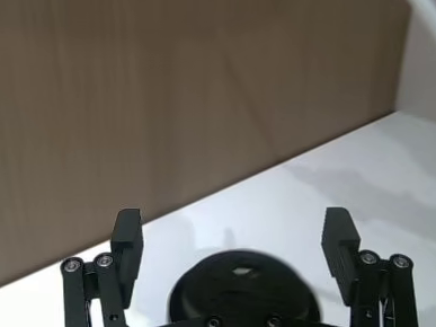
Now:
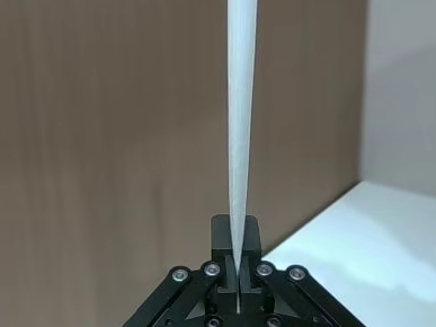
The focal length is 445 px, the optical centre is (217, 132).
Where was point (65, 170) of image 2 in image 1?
[183, 15]
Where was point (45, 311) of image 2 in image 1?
[163, 127]
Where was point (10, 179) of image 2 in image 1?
[141, 14]
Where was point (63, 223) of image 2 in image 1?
[179, 59]
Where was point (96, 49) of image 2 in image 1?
out of view
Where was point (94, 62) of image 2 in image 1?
out of view
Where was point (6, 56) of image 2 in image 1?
out of view
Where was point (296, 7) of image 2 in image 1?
out of view
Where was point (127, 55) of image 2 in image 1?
out of view
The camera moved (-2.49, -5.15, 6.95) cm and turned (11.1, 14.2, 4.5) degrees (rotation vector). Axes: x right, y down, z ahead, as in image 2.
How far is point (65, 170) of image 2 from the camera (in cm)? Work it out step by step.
In image 1: (183, 15)
Lens distortion: small
With the camera's turn undone = (183, 15) rotated by (-11.1, -14.2, -4.5) degrees = (64, 108)
Shift in y = 108 - 170 = -62 px
Pixels from centre = 108 - 132 = -24 px
Depth = (focal length * move down - pixels from centre * move ahead) / shift = (445 * (-5.15) - (-24) * 6.95) / (-62) = (-2291.75 - (-166.8)) / (-62) = -2124.95 / (-62) = 34.3 cm
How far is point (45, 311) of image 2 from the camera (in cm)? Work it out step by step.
In image 1: (163, 127)
Lens distortion: small
With the camera's turn undone = (163, 127) rotated by (-11.1, -14.2, -4.5) degrees = (46, 226)
Shift in y = 226 - 311 = -85 px
Pixels from centre = 226 - 132 = 94 px
Depth = (focal length * move down - pixels from centre * move ahead) / shift = (445 * (-5.15) - 94 * 6.95) / (-85) = (-2291.75 - 653.3) / (-85) = -2945.05 / (-85) = 34.6 cm
